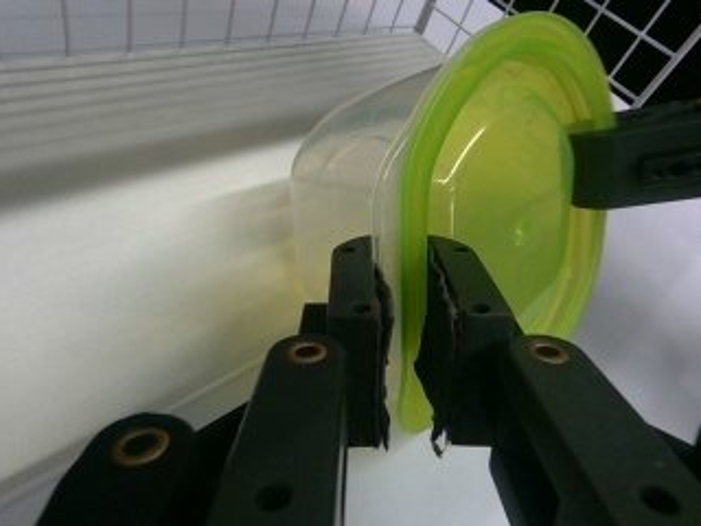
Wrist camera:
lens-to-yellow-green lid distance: 5 inches
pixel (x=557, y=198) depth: 6 inches
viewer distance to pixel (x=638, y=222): 12 inches
